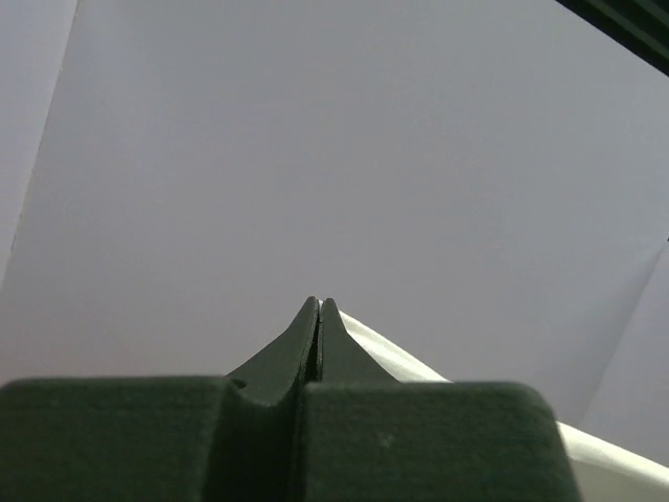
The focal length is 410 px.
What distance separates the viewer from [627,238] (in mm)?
891

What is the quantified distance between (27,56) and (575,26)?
895mm

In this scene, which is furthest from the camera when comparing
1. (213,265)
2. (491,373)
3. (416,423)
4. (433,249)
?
(491,373)

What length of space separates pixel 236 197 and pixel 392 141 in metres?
0.284

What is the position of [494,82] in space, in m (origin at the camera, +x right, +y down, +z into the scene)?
(0.285, -0.314, 0.733)

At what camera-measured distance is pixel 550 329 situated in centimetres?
89.0

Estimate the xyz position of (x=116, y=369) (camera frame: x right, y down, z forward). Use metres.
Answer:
(-0.374, 0.193, 0.688)

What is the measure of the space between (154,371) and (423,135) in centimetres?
62.6

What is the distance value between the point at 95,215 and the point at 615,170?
38.66 inches

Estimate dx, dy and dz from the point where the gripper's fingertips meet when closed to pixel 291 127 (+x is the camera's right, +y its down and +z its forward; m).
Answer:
(-0.069, -0.230, 0.521)

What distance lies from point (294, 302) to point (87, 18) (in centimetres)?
53.2

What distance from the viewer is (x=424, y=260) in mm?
777

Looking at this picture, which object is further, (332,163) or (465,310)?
(465,310)

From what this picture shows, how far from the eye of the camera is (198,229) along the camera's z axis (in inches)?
26.41

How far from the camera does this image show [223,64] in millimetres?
628

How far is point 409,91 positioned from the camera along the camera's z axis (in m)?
0.701

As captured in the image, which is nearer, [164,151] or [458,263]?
[164,151]

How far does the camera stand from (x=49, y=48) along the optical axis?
22.59 inches

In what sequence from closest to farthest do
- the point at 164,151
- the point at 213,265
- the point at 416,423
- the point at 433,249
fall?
the point at 416,423 → the point at 164,151 → the point at 213,265 → the point at 433,249

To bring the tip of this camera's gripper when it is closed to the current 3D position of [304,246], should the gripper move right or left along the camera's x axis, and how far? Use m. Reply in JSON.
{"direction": "left", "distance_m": 0.051}

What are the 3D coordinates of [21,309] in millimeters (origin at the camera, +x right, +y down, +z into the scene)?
(-495, 83, 634)

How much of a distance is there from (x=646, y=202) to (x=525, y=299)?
351mm

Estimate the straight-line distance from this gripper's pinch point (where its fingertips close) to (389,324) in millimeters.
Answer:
657

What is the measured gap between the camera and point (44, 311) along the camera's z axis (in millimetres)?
642

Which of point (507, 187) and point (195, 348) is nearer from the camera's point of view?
point (195, 348)

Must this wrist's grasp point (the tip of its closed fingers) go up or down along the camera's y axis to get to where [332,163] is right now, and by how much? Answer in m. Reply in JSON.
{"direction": "up", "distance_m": 0.176}

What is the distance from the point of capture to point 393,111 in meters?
0.702
